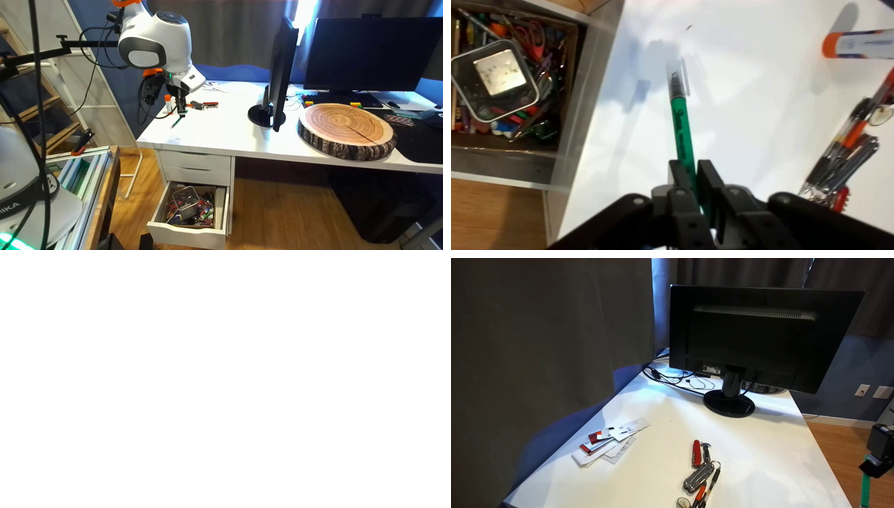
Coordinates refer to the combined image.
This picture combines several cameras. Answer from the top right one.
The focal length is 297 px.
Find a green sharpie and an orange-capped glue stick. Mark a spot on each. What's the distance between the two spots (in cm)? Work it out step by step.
Green sharpie: pixel (684, 134), depth ≈ 17.5 cm
Orange-capped glue stick: pixel (865, 44), depth ≈ 29.3 cm
Gap across the image ≈ 21.8 cm
Depth gap = 29.3 − 17.5 = 11.8 cm
Distance = √(gap across the image² + depth gap²) = √(21.8² + 11.8²) = 24.8 cm
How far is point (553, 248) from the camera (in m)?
0.094
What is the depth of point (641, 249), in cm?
12.3
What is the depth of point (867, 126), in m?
0.399
